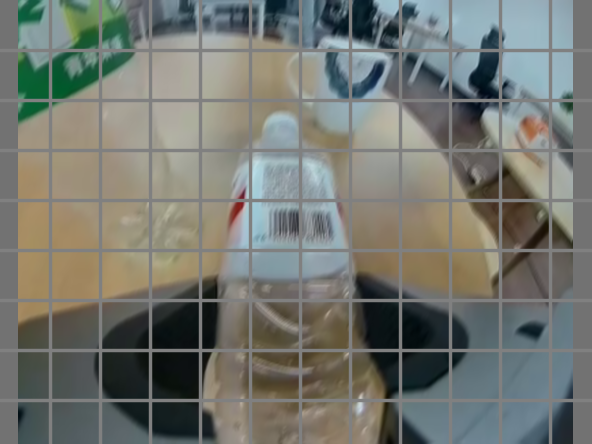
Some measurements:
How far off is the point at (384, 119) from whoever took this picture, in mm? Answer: 249mm.
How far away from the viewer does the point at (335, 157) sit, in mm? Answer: 197mm.
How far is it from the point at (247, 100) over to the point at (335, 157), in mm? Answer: 143mm.
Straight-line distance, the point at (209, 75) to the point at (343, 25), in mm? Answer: 2952mm.
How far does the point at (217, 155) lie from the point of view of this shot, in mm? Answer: 178mm.
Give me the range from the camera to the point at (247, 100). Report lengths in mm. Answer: 230mm.
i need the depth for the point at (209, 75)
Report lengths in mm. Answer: 257mm.
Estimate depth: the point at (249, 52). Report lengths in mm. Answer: 328mm.
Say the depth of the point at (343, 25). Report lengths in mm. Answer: 1894mm.
